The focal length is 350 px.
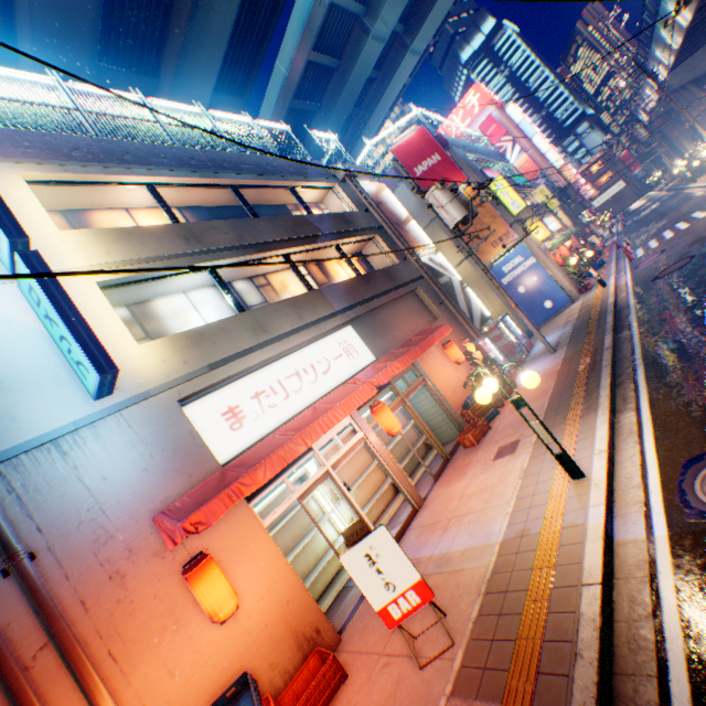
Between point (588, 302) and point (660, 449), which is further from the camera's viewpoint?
point (588, 302)

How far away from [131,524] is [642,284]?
18.8 meters

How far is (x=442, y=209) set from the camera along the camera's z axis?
13.2 metres

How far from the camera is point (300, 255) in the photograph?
12398mm

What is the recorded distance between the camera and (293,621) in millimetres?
6117

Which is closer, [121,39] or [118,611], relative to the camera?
[118,611]

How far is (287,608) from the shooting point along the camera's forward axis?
616cm

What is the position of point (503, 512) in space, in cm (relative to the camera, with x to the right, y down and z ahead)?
(278, 294, 651)

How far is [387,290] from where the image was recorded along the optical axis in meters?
13.7

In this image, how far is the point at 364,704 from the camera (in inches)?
187

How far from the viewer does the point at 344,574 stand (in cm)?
846

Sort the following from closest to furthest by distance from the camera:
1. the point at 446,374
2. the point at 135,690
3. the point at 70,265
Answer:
the point at 135,690, the point at 70,265, the point at 446,374

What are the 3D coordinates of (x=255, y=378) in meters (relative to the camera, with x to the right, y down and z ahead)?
(-2.34, 0.62, 8.47)

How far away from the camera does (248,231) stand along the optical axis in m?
10.8

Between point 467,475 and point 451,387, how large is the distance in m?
4.24

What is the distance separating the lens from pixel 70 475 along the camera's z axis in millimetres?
5406

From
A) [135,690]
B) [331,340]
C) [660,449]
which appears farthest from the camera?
[331,340]

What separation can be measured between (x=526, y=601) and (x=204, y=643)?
4.66 metres

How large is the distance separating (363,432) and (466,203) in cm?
1018

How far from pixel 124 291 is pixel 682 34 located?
3864cm

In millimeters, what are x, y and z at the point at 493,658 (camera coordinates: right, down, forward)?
(1625, 3524, 4078)

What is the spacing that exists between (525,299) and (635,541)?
57.8ft

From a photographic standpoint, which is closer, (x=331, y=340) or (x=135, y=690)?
(x=135, y=690)
